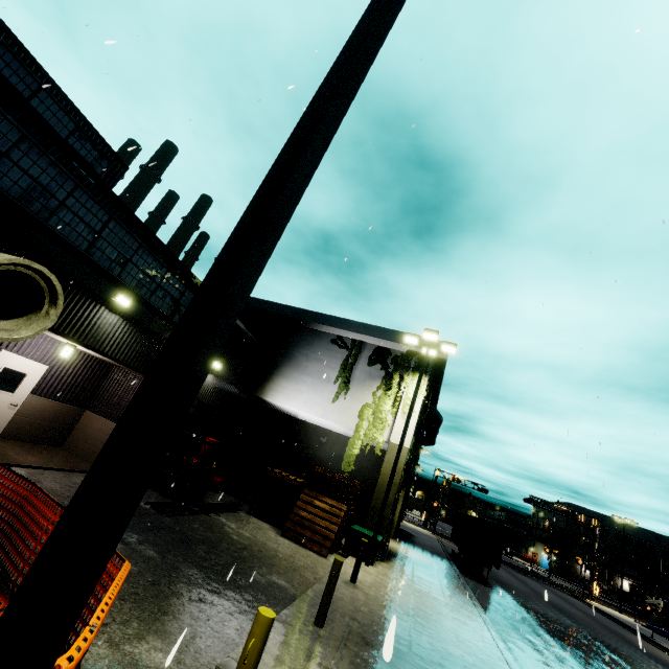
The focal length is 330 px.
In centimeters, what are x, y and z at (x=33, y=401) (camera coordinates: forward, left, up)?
(1122, 1008, -226)

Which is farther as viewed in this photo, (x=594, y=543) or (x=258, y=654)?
(x=594, y=543)

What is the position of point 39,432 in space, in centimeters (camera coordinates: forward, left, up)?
(1159, 1023, -339)

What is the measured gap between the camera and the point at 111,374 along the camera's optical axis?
1345 centimetres

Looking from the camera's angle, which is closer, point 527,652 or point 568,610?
point 527,652

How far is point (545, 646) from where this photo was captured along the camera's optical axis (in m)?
12.8

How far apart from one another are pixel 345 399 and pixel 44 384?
41.8ft

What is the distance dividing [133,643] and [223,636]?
57.7 inches

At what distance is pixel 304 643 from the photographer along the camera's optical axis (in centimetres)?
577

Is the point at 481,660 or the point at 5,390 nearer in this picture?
the point at 481,660

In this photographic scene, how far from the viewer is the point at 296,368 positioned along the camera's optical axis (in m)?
19.8

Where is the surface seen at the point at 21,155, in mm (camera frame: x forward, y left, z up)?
(8062, 7546, 4321)

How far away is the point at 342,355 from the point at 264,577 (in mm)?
12429

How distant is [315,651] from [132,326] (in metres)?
10.7

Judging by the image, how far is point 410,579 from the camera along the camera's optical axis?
44.3 feet

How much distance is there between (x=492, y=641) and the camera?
9.95 metres

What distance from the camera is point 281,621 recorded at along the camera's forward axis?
620 centimetres

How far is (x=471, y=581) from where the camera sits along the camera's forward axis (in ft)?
68.0

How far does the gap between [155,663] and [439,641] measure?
7.21 m

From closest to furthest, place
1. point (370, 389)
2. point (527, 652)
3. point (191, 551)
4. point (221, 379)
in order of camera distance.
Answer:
point (191, 551), point (527, 652), point (221, 379), point (370, 389)

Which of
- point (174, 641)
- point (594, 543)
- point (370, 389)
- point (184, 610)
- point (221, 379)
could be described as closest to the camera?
point (174, 641)

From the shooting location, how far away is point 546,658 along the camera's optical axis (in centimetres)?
1140

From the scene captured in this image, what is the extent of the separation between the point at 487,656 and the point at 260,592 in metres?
6.19
